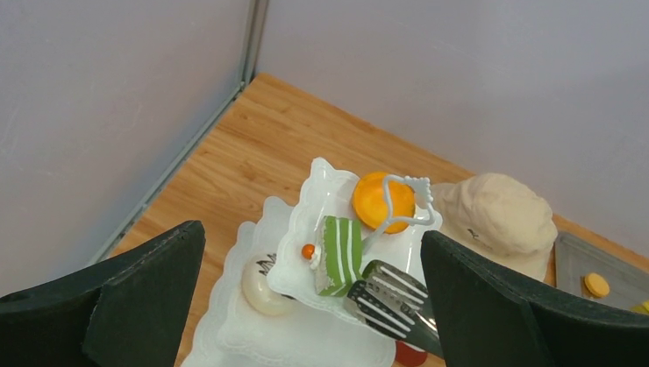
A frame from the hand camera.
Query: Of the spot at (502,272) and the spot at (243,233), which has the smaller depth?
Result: the spot at (502,272)
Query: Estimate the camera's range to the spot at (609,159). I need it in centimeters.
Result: 73.5 cm
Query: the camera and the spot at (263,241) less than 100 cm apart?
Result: yes
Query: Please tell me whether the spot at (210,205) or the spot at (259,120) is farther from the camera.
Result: the spot at (259,120)
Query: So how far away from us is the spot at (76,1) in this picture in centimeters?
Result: 33.1 cm
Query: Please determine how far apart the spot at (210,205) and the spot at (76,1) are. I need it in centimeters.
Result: 35.2 cm
